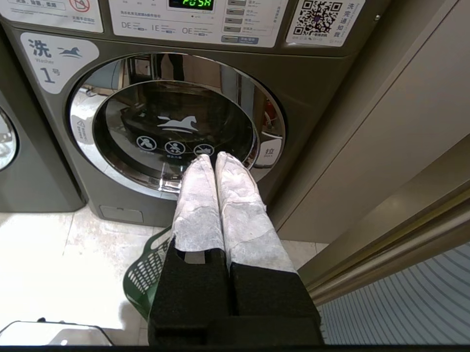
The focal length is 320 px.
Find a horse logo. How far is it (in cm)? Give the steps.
Pixel: (180, 126)
Opposite edges: (159, 124), (191, 124)
Apparent span = 191 - 159 = 32 px
True span ~ 7.6 cm
Depth = focal length * true span / apparent span = 320 * 7.6 / 32 = 76.0 cm
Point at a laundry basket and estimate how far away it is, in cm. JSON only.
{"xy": [141, 276], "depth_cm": 97.5}
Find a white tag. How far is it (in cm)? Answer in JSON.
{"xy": [324, 18], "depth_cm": 50.5}
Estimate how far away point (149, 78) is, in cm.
63.2
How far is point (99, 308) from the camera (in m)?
1.101
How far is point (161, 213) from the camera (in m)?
1.150
